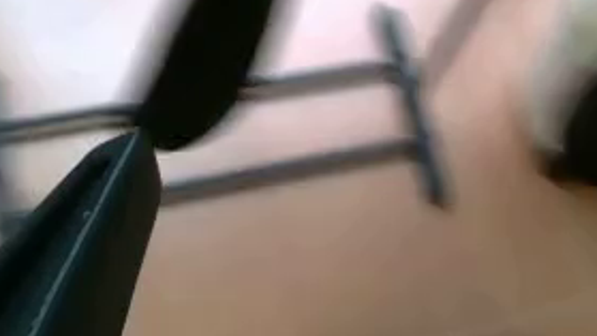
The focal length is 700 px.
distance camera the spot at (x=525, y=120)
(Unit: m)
The camera is 1.335 meters from the spot at (x=525, y=120).

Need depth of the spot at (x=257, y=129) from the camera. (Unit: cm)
It's about 131.0 centimeters away.

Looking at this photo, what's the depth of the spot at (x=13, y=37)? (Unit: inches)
51.5 inches.

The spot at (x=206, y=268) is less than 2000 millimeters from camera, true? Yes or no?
Yes

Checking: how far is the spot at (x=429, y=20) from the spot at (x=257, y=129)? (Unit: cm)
My estimate is 42.3 centimeters.

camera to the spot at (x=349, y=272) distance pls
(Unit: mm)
Depth: 1246 millimeters.

